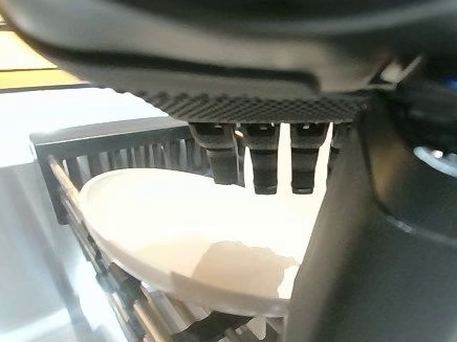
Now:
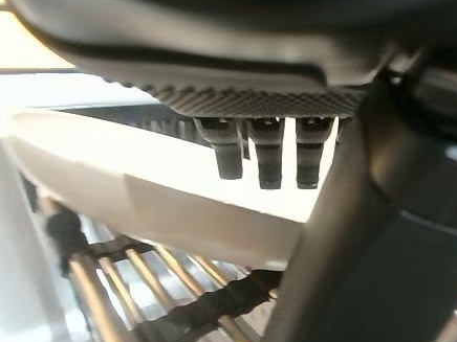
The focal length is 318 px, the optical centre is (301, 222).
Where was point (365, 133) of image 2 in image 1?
on the gripper
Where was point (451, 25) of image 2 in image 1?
on the gripper
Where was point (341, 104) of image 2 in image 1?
on the gripper
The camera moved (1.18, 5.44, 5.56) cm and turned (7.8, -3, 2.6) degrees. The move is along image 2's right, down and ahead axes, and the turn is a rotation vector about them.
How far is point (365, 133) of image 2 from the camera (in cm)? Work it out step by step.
Same point in image 1: it moves with the camera, so can't triangulate
Estimated depth ≈ 6.1 cm
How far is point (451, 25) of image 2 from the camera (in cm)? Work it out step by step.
Same point in image 1: it moves with the camera, so can't triangulate
Estimated depth ≈ 4.8 cm
